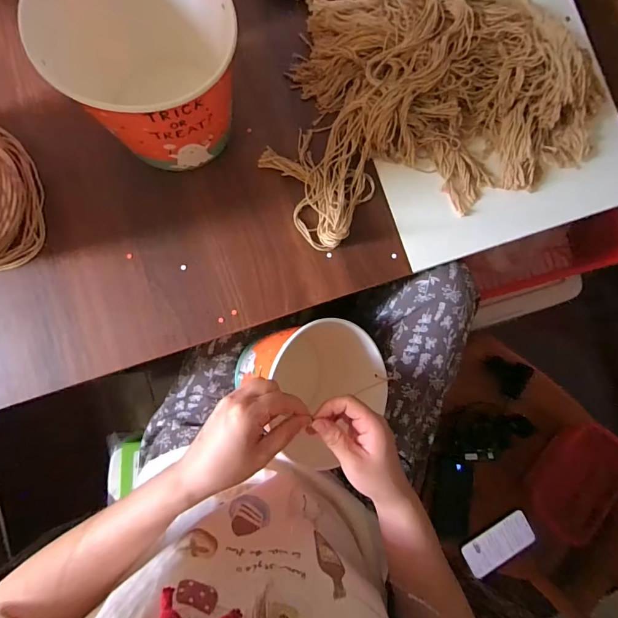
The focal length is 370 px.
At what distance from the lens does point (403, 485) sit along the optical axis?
34.0 cm

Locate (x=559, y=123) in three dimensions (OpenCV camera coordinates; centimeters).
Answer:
(31.8, -23.4, 46.1)

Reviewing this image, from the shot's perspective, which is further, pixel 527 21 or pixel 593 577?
pixel 593 577

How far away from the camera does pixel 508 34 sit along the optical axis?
1.415ft

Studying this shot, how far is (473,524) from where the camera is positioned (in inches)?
30.31

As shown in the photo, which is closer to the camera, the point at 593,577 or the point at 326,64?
the point at 326,64

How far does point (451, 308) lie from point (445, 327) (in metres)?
0.024

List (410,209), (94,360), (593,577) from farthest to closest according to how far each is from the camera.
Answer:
(593,577), (410,209), (94,360)

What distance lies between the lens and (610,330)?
50.71 inches

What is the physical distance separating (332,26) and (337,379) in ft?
1.453

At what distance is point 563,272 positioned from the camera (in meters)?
0.857

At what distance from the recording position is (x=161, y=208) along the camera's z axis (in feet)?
1.429

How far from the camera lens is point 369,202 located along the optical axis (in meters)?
0.448

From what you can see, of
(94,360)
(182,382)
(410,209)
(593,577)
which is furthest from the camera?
(593,577)

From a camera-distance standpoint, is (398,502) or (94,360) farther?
(94,360)

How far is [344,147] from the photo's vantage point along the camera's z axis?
436mm

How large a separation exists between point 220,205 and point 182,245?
64mm

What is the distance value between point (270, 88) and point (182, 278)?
0.252m

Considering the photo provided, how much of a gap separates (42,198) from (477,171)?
50.4 centimetres

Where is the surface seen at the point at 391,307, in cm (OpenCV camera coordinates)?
(10.8, -0.2, 48.3)

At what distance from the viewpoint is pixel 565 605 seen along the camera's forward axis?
773 mm

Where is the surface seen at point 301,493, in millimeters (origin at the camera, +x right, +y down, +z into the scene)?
(-8, 208, 424)

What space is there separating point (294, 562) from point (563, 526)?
0.805 m
